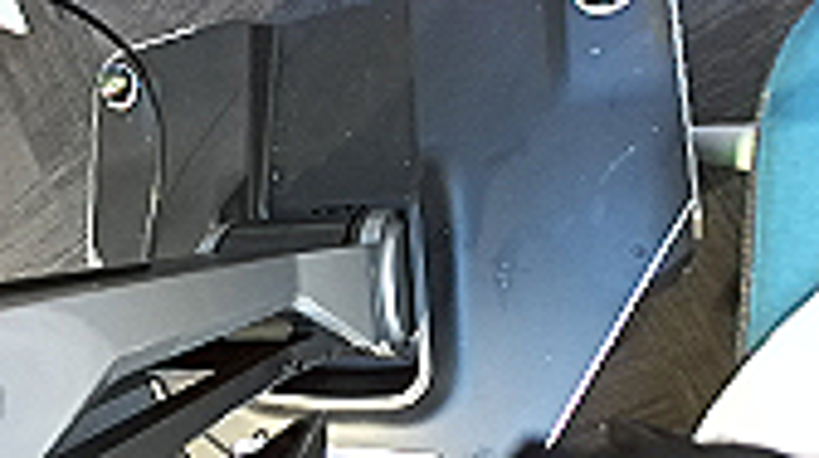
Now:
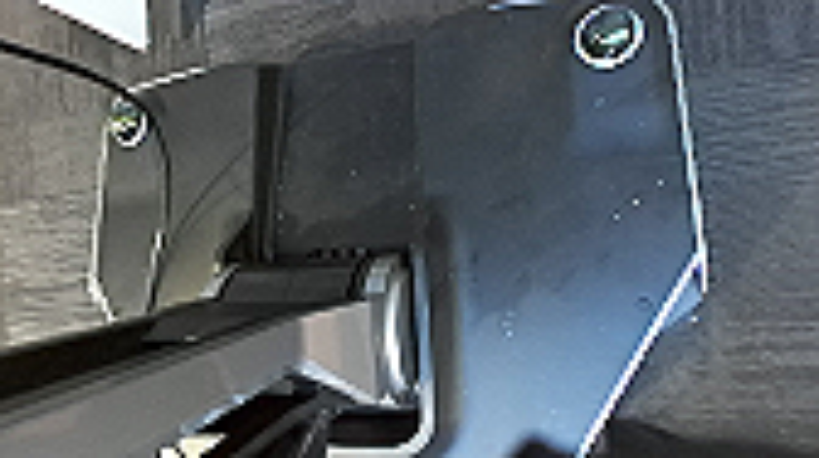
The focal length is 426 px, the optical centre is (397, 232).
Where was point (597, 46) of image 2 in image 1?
out of view
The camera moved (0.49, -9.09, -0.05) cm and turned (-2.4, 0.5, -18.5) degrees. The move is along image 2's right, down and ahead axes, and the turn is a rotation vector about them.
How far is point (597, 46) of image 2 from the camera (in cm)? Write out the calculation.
Same point in image 1: out of view, so can't triangulate
Depth ≈ 36.9 cm
